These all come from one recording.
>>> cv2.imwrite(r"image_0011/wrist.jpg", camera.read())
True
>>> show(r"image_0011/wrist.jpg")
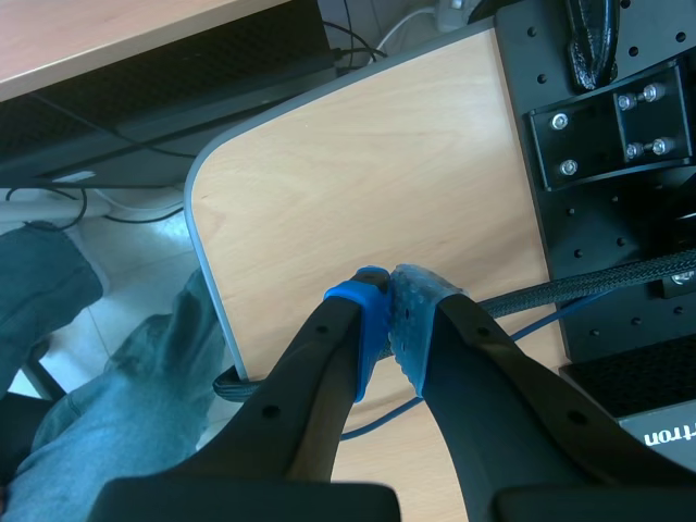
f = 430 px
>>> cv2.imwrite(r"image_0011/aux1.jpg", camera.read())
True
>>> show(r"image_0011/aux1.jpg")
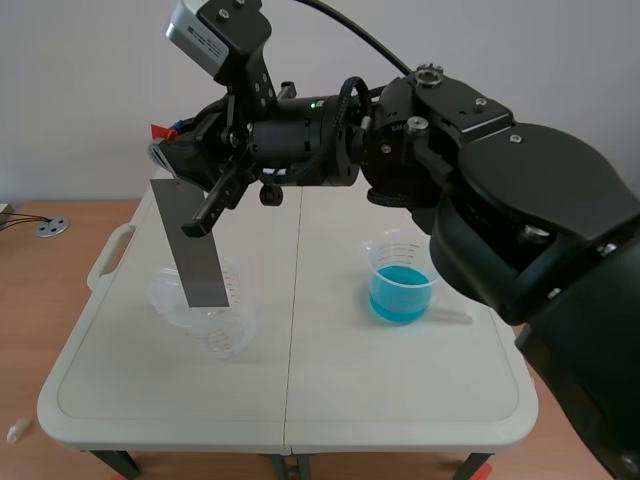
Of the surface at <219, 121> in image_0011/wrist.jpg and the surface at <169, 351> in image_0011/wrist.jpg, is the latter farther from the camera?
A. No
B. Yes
B. Yes
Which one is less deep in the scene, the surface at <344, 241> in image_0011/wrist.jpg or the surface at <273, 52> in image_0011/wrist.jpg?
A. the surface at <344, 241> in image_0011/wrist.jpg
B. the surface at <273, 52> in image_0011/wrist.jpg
A. the surface at <344, 241> in image_0011/wrist.jpg
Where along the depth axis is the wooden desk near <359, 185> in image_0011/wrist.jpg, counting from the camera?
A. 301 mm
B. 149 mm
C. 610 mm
A. 301 mm
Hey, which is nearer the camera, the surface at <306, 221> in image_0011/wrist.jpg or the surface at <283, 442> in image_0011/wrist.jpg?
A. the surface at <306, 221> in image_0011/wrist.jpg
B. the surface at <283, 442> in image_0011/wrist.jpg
B. the surface at <283, 442> in image_0011/wrist.jpg
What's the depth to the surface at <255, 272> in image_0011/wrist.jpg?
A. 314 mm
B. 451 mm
A. 314 mm
